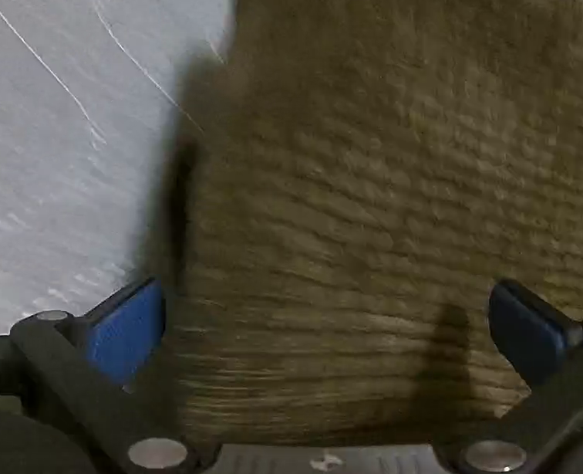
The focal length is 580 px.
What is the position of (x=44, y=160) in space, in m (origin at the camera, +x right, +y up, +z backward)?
(-0.083, 0.023, -0.178)

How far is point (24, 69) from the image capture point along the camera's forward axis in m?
0.181

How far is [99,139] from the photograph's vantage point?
188 mm

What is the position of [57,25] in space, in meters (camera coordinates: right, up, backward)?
(-0.088, 0.075, -0.190)

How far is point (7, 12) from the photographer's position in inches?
7.15

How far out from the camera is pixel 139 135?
195 millimetres

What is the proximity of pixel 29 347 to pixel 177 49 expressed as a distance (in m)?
0.150

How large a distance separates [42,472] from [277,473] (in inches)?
1.12

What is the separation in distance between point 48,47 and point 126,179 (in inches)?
2.26

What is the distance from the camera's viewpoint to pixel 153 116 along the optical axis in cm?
19.9

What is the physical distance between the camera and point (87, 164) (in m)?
0.185

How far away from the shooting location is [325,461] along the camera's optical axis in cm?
6.7

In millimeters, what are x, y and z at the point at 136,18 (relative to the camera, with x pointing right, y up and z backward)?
(-61, 82, -205)

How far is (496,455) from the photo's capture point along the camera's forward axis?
0.065 m

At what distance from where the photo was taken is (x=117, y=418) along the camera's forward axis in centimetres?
7.5
